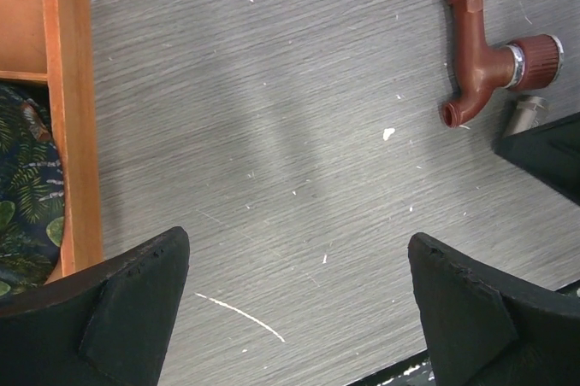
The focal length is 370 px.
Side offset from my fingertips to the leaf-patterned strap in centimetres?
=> 13.2 centimeters left.
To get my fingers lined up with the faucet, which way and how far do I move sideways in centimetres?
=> 13.2 centimeters right.
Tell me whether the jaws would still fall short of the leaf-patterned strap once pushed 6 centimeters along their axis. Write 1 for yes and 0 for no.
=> 0
